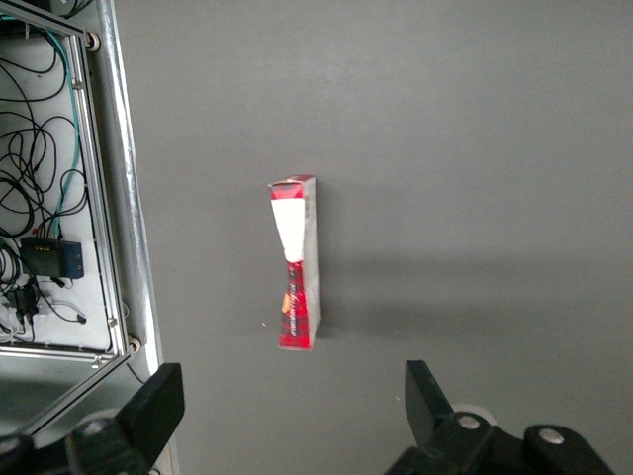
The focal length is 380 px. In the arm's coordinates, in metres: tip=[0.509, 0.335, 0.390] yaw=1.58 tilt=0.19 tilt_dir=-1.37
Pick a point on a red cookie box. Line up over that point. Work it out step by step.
Red cookie box: at (298, 268)
Going straight down, the gripper lands at: (360, 224)
Error right in the image ≈ -0.065 m
Error up in the image ≈ -0.038 m
Image right, in the arm's axes = (cos(yaw), sin(yaw)) = (cos(1.58), sin(1.58)) = (-0.009, 1.000)
Image up, in the arm's axes = (-sin(yaw), cos(yaw)) = (-1.000, -0.009)
Move = error right × image right + error up × image up = -0.065 × (-0.009, 1.000) + (-0.038) × (-1.000, -0.009) = (0.039, -0.065) m
Target = tip + move = (0.509, 0.335) + (0.039, -0.065) = (0.548, 0.270) m
Distance to move = √(0.039² + (-0.065)²) = 0.076 m
Lined up to begin with (within 0.02 m)? 0.076 ≥ 0.02, so no
